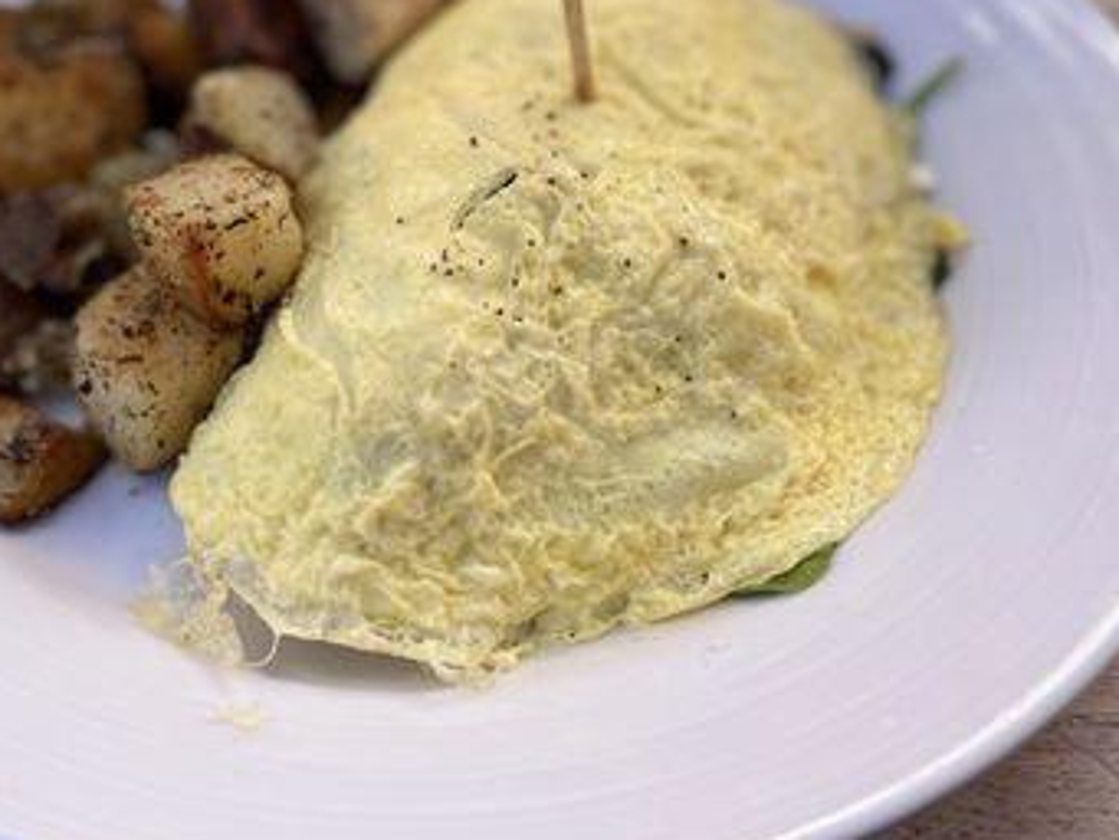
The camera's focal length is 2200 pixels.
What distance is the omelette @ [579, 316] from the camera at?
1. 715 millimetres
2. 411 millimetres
2
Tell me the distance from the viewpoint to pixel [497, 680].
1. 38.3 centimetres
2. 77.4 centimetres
1
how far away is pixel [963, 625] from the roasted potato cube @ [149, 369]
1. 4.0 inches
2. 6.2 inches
2
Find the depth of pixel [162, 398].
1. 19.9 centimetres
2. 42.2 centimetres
2
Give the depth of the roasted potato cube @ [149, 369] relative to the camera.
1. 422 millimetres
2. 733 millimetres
1
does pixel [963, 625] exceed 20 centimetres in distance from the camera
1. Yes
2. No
1
